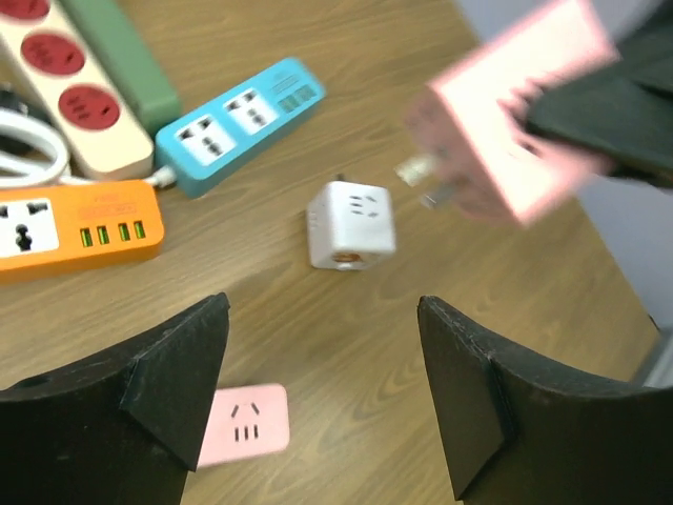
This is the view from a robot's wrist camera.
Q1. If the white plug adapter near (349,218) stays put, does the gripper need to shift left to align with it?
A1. No

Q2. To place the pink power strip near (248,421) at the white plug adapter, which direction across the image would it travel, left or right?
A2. right

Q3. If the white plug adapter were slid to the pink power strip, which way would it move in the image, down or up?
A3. down

